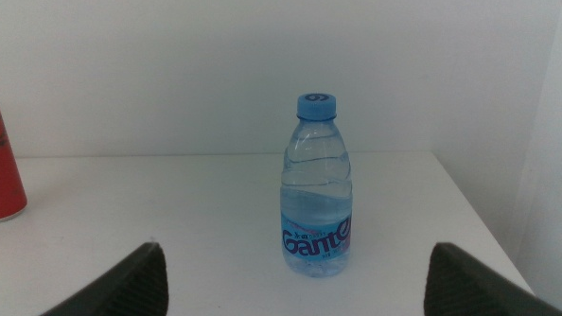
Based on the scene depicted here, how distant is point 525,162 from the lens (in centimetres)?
66.0

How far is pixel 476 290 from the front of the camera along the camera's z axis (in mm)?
93

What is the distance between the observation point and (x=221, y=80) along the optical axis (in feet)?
2.01

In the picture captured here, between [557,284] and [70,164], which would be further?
[70,164]

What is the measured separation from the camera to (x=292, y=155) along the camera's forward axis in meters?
0.36

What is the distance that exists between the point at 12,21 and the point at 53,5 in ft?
0.21

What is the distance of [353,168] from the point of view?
61.0 centimetres

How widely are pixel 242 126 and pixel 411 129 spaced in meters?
0.25

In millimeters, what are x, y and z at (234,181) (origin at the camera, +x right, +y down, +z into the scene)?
(-64, 31, 577)

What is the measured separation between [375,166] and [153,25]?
36.5cm

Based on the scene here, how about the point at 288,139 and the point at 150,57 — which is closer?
the point at 150,57

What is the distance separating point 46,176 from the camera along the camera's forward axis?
1.953ft

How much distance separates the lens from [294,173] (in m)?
0.36

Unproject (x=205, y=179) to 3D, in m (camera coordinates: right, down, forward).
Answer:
(-0.103, 0.029, 0.584)

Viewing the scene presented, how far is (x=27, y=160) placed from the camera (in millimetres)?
646

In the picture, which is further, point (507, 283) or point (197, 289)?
point (197, 289)

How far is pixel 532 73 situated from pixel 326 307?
0.47 m
